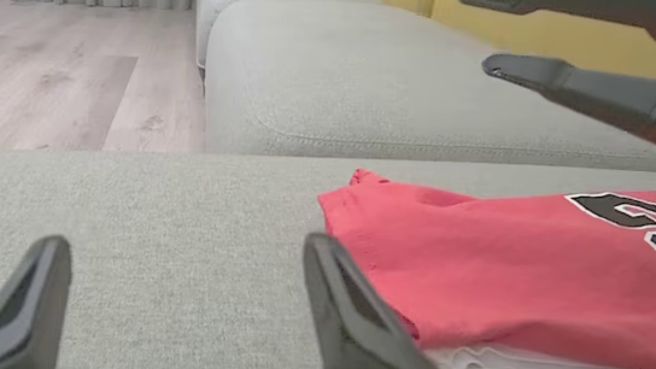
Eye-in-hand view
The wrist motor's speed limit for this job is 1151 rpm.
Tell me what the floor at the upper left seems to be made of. It seems to be made of wood or wood-look planks.
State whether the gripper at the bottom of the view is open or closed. The gripper is open, with a wide gap between its two fingers.
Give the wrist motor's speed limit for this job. 1151 rpm
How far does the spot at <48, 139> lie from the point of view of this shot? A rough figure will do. 1404 mm.
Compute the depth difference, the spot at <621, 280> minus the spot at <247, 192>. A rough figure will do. -110 mm.
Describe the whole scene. A red piece of fabric with a black and white print lies on a grey upholstered surface, with something white peeking out beneath it. Dark gripper fingers show at the bottom, and more dark gripper-like parts reach in at the upper right. Behind are more grey upholstery, a patch of yellow and a pale plank floor.
